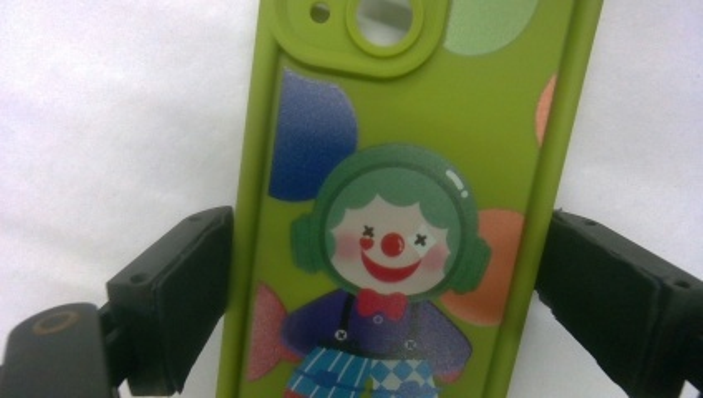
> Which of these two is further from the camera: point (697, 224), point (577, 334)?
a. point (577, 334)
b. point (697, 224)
b
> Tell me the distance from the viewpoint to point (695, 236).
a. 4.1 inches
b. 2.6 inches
a
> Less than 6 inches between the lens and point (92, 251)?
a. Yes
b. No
a
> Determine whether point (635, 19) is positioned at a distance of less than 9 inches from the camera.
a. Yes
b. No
a
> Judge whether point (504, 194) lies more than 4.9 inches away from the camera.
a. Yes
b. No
b
